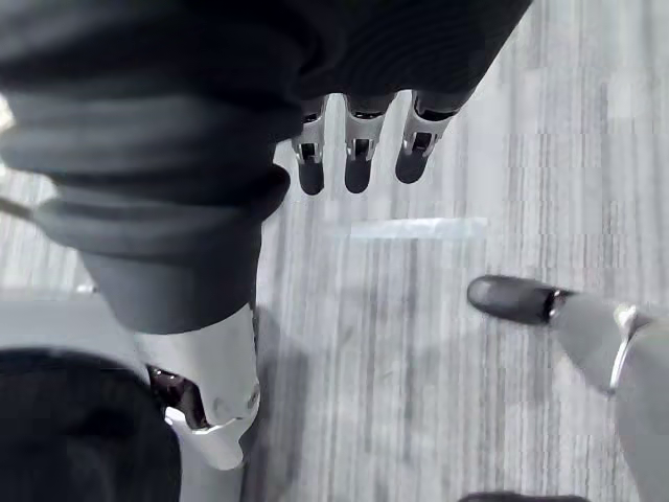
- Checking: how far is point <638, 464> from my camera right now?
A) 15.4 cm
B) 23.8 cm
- B) 23.8 cm
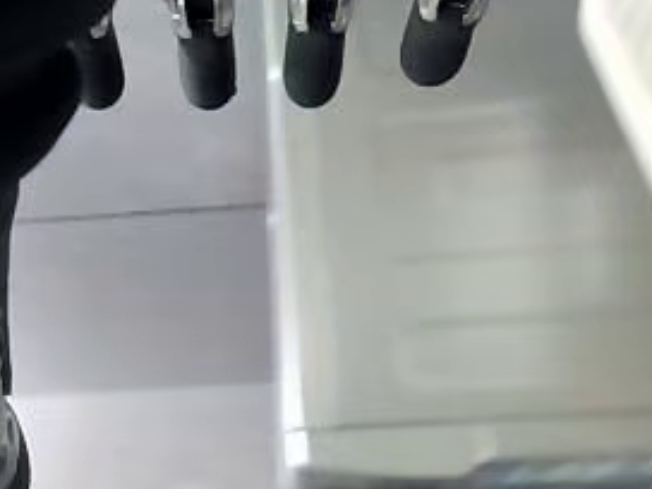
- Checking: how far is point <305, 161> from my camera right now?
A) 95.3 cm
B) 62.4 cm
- B) 62.4 cm
